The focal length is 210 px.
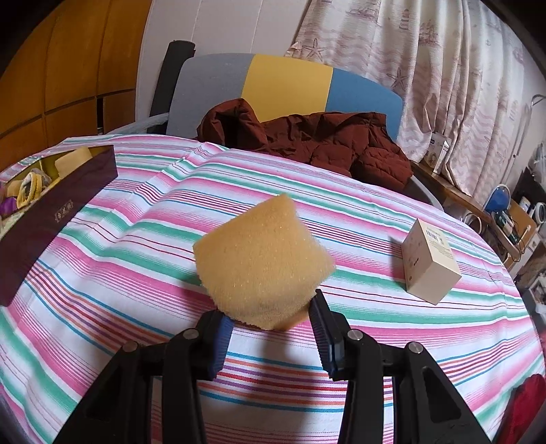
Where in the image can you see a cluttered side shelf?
[505,212]

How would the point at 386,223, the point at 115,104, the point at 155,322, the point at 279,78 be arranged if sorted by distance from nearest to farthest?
the point at 155,322, the point at 386,223, the point at 279,78, the point at 115,104

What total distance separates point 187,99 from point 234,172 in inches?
33.08

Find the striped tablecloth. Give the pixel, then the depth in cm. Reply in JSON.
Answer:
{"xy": [137, 239], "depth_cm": 17.4}

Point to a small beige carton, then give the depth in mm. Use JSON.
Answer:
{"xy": [428, 263], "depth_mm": 171}

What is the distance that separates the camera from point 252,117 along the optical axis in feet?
1.617

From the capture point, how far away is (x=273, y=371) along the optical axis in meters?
0.115

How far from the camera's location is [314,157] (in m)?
0.798

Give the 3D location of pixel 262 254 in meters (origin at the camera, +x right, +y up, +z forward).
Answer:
(-0.004, -0.007, 0.093)

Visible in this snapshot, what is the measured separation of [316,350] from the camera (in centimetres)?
13.2

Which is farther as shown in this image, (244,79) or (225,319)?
(244,79)

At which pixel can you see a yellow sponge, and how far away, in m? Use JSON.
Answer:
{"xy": [263, 263], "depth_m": 0.091}

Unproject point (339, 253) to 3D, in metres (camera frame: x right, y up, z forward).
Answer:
(0.074, -0.016, 0.223)

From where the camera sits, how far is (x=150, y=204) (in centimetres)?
23.5

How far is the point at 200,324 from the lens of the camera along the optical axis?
8.1 centimetres

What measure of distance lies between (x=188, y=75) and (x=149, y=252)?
1067 millimetres

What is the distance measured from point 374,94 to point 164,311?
1.095 m

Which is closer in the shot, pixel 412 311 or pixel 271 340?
pixel 271 340

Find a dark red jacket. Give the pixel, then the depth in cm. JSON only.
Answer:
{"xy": [307, 143], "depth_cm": 81.4}

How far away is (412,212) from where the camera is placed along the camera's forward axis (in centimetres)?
36.8

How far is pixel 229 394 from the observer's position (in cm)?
9.7

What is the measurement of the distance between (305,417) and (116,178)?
0.375 meters
